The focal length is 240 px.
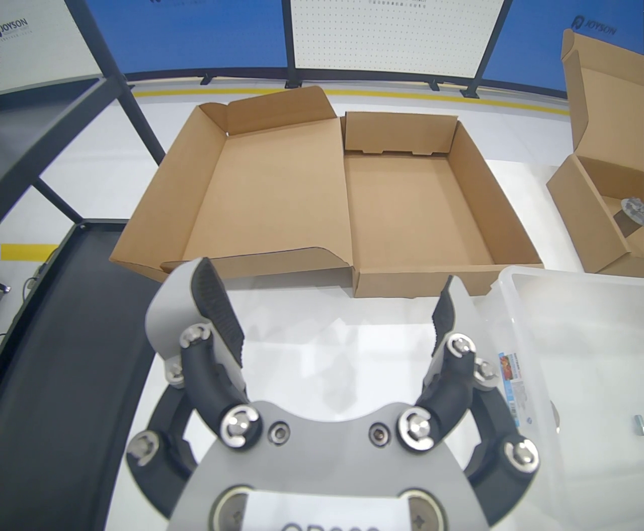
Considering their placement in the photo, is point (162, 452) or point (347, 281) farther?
point (347, 281)

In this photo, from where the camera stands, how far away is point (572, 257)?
338 mm

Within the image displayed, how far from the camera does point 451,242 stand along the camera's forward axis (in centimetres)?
34.9

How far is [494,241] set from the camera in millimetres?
323

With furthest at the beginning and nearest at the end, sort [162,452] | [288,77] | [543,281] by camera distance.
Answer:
[288,77] > [543,281] > [162,452]

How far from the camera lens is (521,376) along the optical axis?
0.17m

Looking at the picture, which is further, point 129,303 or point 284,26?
point 284,26

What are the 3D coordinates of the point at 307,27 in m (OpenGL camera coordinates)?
(-0.073, 1.441, -1.367)

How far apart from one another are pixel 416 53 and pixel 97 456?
211.9 cm

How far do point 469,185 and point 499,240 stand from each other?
4.46 inches

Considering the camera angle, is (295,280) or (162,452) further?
(295,280)

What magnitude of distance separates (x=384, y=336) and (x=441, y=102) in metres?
1.74

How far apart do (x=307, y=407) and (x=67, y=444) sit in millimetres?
257

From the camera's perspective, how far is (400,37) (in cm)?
137.2

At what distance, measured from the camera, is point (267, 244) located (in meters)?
0.29

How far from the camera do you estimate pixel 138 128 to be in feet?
1.20

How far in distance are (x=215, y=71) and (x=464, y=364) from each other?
6.943 feet

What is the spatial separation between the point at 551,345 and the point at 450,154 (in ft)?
1.13

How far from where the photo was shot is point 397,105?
4.698ft

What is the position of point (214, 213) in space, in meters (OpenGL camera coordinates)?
(-0.145, 0.074, -0.330)

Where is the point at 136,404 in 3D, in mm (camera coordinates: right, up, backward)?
(-197, -148, -246)

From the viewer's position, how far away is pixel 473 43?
1323mm

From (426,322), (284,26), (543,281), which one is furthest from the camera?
(284,26)
